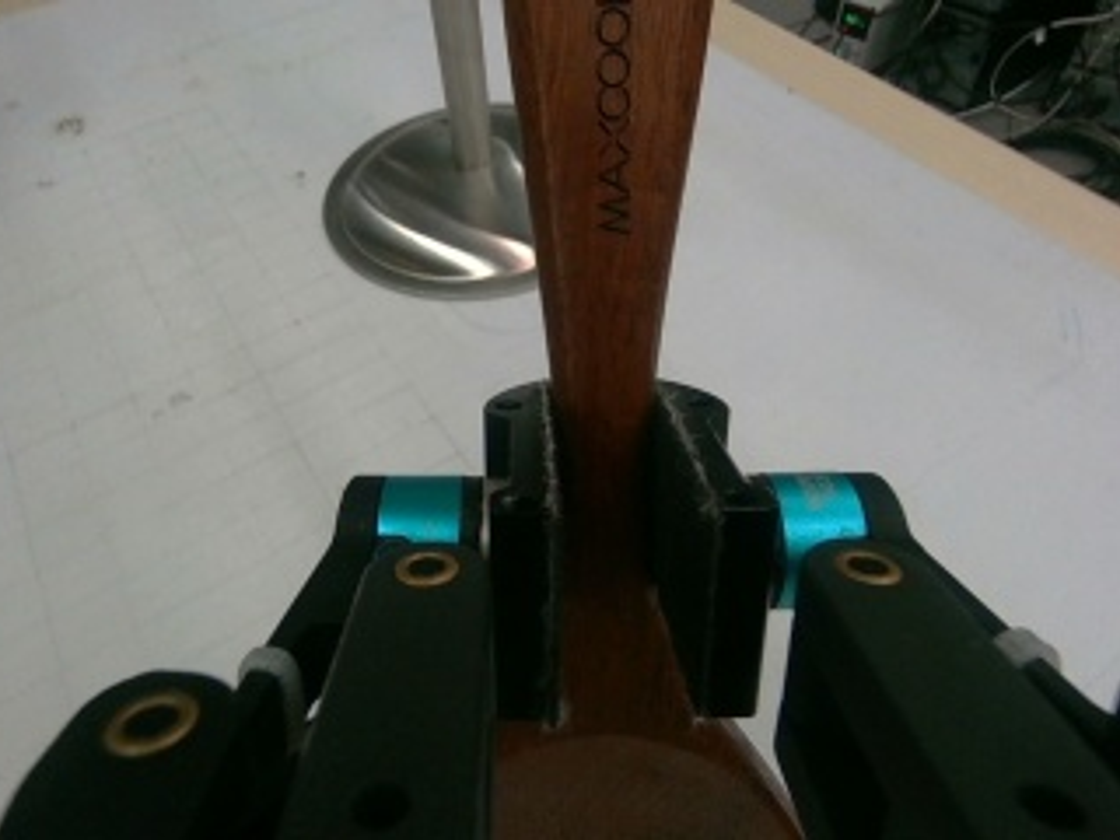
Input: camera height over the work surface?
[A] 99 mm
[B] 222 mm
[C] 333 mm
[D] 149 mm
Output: B
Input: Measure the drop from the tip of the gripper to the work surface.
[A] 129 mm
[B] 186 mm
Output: A
